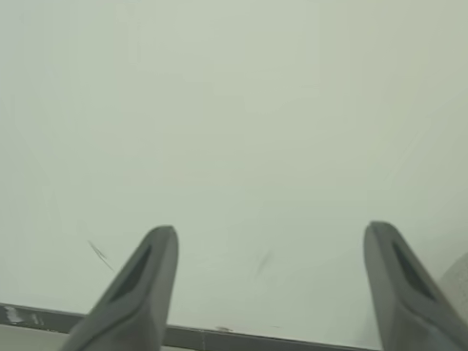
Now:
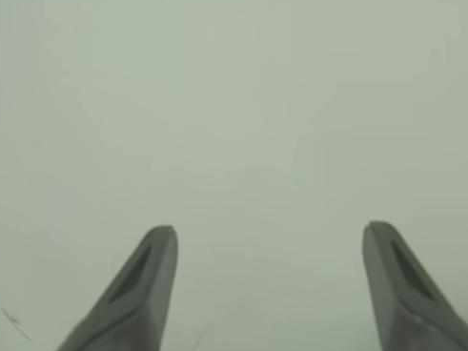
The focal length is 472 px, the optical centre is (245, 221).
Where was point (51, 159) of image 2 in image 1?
[138, 107]
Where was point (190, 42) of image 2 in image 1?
out of view
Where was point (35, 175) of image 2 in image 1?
[124, 122]
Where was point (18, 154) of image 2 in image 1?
[110, 103]
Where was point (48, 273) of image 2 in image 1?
[131, 209]
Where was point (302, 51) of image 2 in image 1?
[358, 3]
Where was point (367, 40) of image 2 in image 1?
out of view
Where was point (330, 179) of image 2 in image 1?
[380, 117]
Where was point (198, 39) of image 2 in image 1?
out of view
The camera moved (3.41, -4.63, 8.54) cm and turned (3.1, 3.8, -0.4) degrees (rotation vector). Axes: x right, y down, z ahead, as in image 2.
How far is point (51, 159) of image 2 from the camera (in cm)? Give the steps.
Match in image 1: (138, 107)
Lens distortion: small
Without the rotation = (138, 107) rotated by (-3.1, -3.8, 0.4) degrees = (107, 131)
Parallax in x = 107 - 51 = 56 px
Pixels from centre = 107 - 245 = -138 px
Depth = (focal length * move right - pixels from centre * move ahead) / parallax = (472 * 3.41 - (-138) * 8.54) / 56 = (1609.52 - (-1178.52)) / 56 = 2788.04 / 56 = 49.8 cm
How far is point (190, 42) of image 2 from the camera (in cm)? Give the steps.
Match in image 1: out of view, so can't triangulate
Depth ~ 42.2 cm
